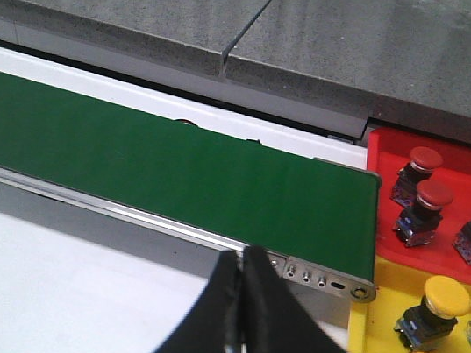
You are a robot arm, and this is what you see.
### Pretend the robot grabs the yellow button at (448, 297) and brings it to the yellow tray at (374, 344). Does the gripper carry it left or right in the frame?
left

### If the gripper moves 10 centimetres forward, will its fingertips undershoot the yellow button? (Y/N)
Y

